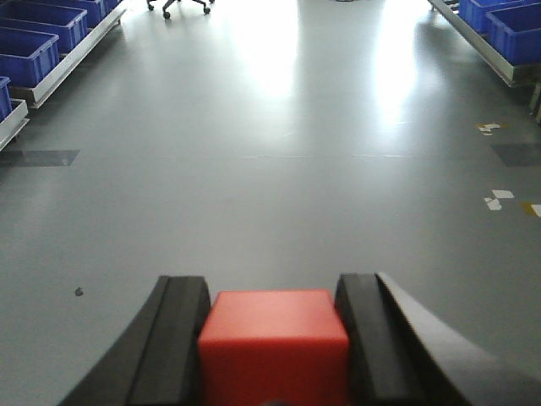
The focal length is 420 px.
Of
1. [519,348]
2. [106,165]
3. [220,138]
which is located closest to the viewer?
[519,348]

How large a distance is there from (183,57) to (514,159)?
2155mm

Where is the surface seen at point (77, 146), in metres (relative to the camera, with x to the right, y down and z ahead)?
(-0.942, -0.209, 2.038)

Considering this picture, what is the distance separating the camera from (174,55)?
2.96 metres

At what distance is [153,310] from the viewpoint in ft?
0.33

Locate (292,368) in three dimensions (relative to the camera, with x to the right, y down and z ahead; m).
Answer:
(0.005, 0.040, 0.094)

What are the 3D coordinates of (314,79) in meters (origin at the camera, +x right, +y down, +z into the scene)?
(0.265, -0.670, 2.552)

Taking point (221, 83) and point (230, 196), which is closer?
point (230, 196)

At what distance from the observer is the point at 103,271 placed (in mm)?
1409

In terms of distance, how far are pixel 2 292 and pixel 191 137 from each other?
1.04 metres

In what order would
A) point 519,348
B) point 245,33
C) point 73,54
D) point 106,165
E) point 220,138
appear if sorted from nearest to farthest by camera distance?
point 519,348 → point 106,165 → point 220,138 → point 73,54 → point 245,33

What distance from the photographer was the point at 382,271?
4.468 ft

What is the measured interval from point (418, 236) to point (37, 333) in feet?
4.12

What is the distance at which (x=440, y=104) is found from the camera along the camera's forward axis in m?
2.24

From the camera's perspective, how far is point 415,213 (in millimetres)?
1577

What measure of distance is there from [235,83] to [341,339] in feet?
8.44

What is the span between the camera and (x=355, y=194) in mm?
1675

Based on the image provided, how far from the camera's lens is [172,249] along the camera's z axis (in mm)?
1473

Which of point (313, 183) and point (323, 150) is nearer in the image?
point (313, 183)

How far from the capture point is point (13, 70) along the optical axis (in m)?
2.00

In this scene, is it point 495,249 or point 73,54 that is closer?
point 495,249

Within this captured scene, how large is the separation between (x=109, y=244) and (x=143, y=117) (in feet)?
3.14

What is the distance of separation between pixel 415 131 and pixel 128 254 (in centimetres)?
141.9
